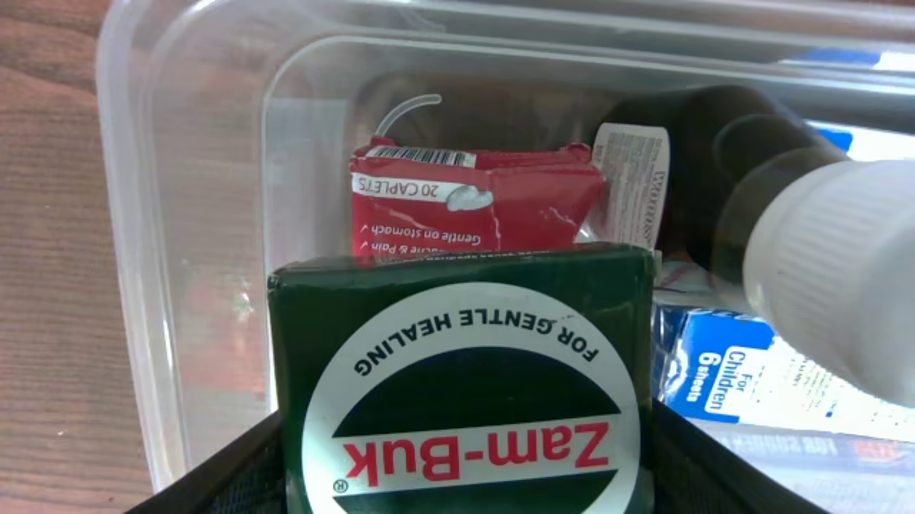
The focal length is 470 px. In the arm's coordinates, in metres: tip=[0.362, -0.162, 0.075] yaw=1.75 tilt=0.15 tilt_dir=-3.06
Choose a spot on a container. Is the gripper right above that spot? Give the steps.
Container: at (252, 87)
Spot straight below the gripper: (456, 422)
Error right in the image ≈ -0.068 m
Error up in the image ≈ 0.068 m
Image right, in the arm's axes = (cos(yaw), sin(yaw)) = (cos(1.75), sin(1.75)) = (-0.178, 0.984)
Image up, in the arm's axes = (-sin(yaw), cos(yaw)) = (-0.984, -0.178)
Move = error right · image right + error up · image up = -0.068 · (-0.178, 0.984) + 0.068 · (-0.984, -0.178) = (-0.055, -0.079) m
Target = tip + move = (0.362, -0.162) + (-0.055, -0.079) = (0.307, -0.241) m
Length of the move = √((-0.055)² + (-0.079)²) = 0.096 m
Lined up (within 0.02 m)? 0.096 ≥ 0.02, so no
